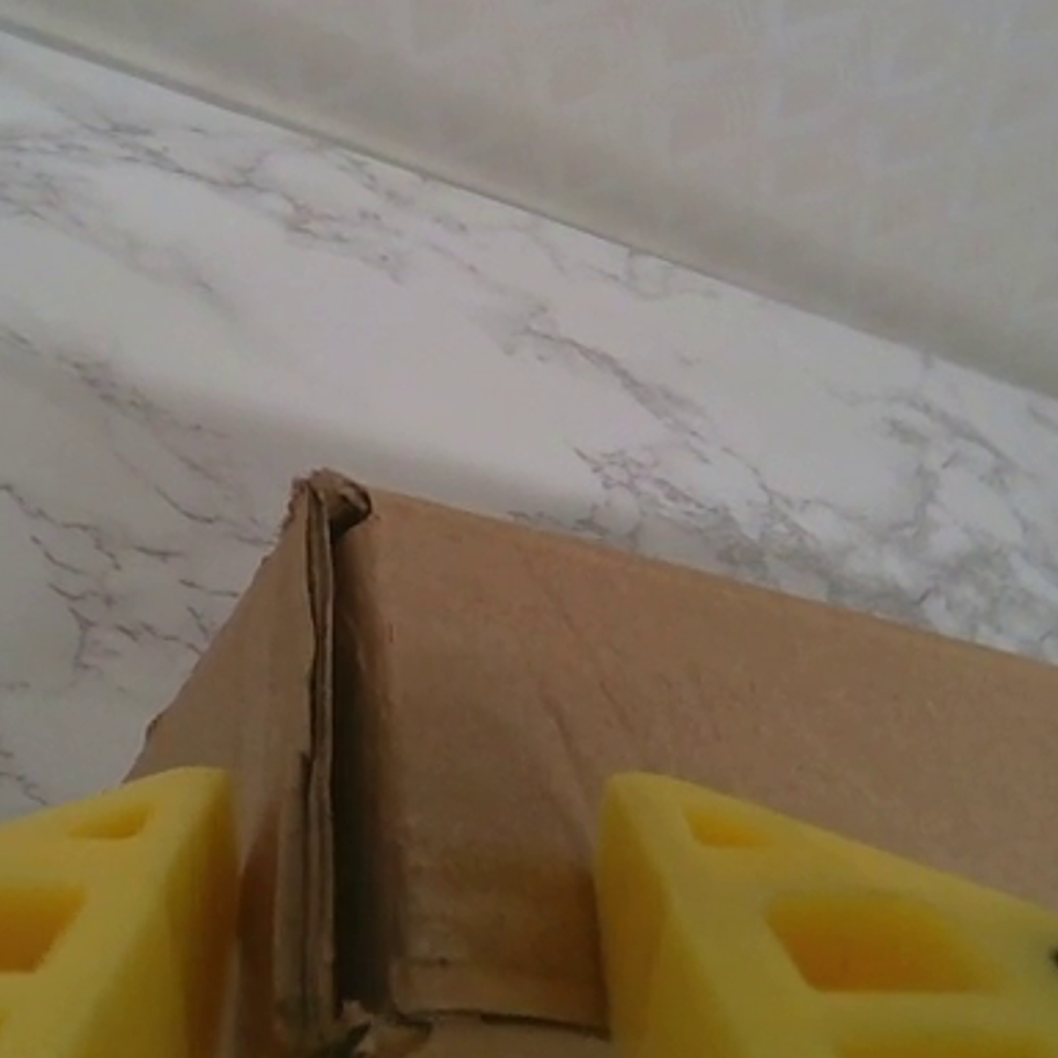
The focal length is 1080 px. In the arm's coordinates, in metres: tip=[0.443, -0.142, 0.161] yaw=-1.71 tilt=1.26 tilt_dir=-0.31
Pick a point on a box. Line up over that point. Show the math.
Box: pixel (424, 691)
Going straight down, the gripper lands at: (422, 828)
Offset right in the image ≈ -0.003 m
Offset up in the image ≈ 0.011 m
Image right, in the arm's axes = (cos(yaw), sin(yaw)) = (cos(-1.71), sin(-1.71)) = (-0.139, -0.990)
Image up, in the arm's axes = (-sin(yaw), cos(yaw)) = (0.990, -0.139)
Move = offset right × image right + offset up × image up = -0.003 × (-0.139, -0.990) + 0.011 × (0.990, -0.139) = (0.011, 0.001) m
Goal = tip + move = (0.443, -0.142) + (0.011, 0.001) = (0.454, -0.141) m
Distance to move = √(0.011² + 0.001²) = 0.011 m
Lined up already (within 0.02 m)? 0.011 < 0.02, so yes
